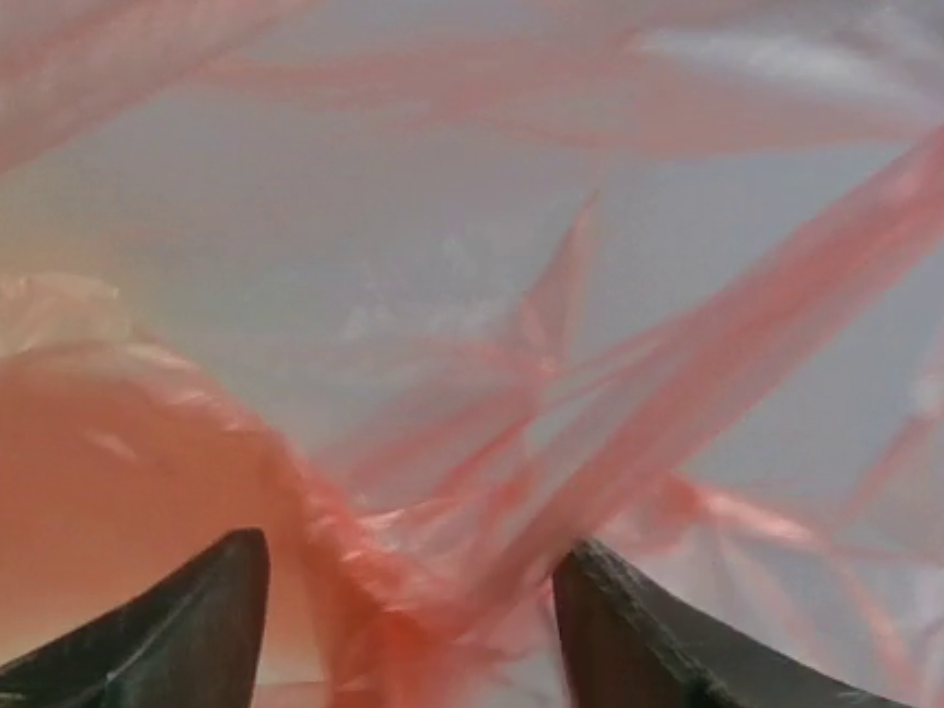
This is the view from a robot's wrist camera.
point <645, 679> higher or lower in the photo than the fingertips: lower
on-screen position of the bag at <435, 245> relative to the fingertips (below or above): above
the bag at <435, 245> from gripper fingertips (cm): 5.1
